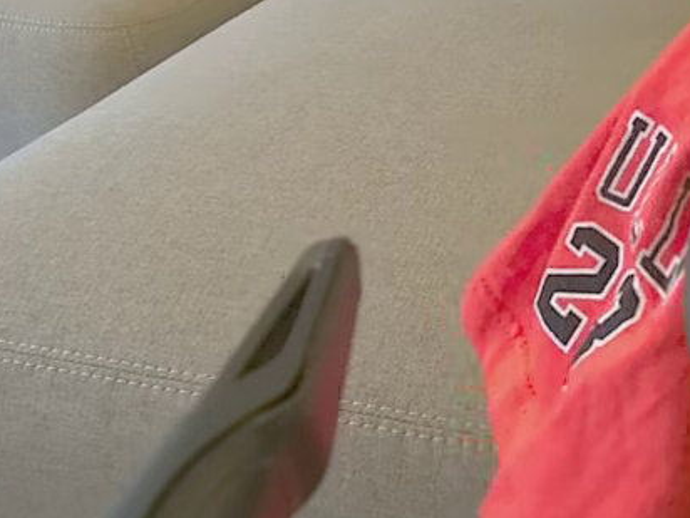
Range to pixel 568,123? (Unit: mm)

553 millimeters.

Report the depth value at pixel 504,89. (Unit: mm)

611 millimeters.

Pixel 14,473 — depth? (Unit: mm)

490 millimeters.

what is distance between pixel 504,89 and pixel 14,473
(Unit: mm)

388 millimeters.

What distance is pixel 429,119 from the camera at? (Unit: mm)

573 millimeters.

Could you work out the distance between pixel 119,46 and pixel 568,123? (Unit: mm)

516 millimeters.

